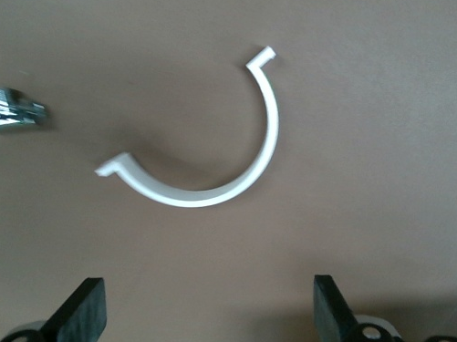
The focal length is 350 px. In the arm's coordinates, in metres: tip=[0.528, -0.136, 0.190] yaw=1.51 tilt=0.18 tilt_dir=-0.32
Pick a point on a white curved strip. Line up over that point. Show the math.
White curved strip: pixel (246, 178)
Going straight down, the gripper lands at: (231, 165)
Gap right in the image ≈ 0.015 m
Gap up in the image ≈ -0.008 m
Image right, in the arm's axes = (cos(yaw), sin(yaw)) = (cos(1.51), sin(1.51)) = (0.061, 0.998)
Image up, in the arm's axes = (-sin(yaw), cos(yaw)) = (-0.998, 0.061)
Move = gap right × image right + gap up × image up = 0.015 × (0.061, 0.998) + (-0.008) × (-0.998, 0.061) = (0.009, 0.014) m
Goal = tip + move = (0.528, -0.136) + (0.009, 0.014) = (0.537, -0.122) m
Length of the move = √(0.009² + 0.014²) = 0.017 m
Lined up before moving (within 0.02 m)? 0.017 < 0.02, so yes
